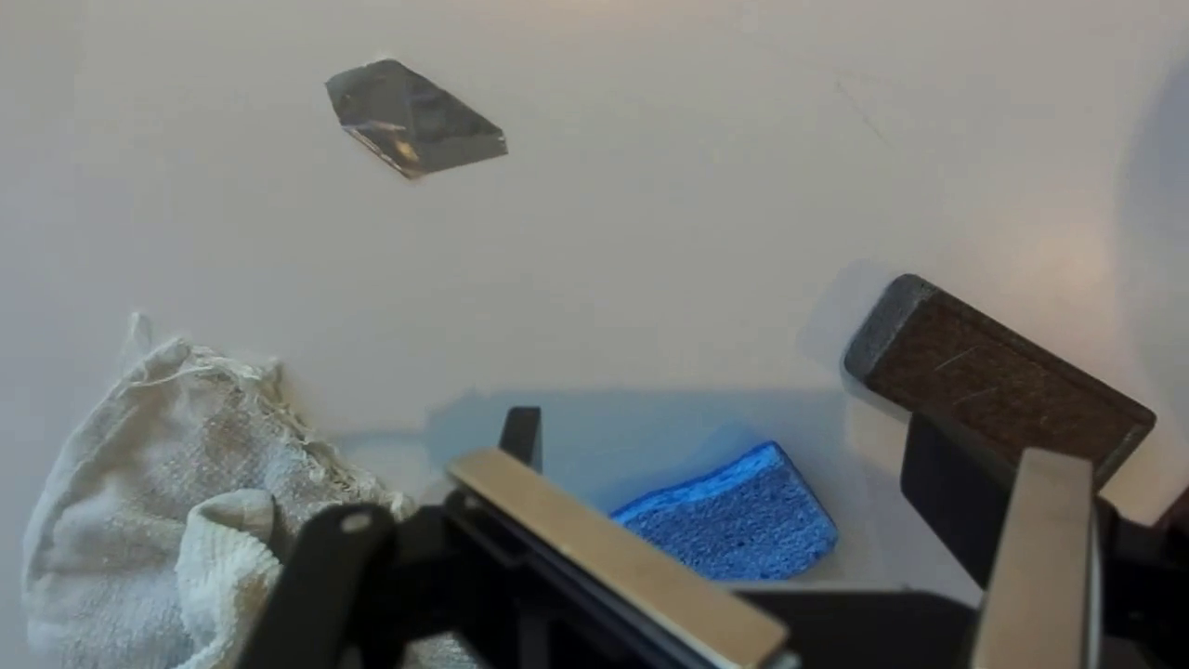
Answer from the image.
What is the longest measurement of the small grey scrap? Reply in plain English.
The object referred to as the small grey scrap is roughly 0.063 meters long.
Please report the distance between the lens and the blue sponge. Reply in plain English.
The z-distance from the camera to the blue sponge is 0.324 meters.
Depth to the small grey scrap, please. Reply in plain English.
The image puts the small grey scrap at a depth of 0.286 meters.
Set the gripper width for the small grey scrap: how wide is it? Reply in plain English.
Measured across, the small grey scrap comes to 0.039 meters.
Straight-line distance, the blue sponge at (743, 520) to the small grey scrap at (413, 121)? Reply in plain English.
The vector from the blue sponge to the small grey scrap has a length of 0.233 meters.
